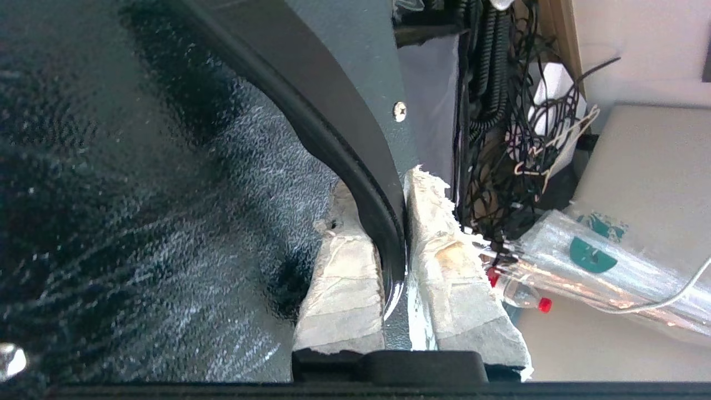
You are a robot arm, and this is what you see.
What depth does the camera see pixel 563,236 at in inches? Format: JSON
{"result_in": 28.1}
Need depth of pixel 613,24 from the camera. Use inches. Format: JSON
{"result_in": 28.5}
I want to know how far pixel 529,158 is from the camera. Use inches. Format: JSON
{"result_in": 33.1}
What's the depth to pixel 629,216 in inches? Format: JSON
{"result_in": 30.2}
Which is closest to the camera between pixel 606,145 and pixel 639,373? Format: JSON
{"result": "pixel 639,373"}
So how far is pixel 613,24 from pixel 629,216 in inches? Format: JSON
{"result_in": 15.8}
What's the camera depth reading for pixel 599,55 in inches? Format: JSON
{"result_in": 31.8}
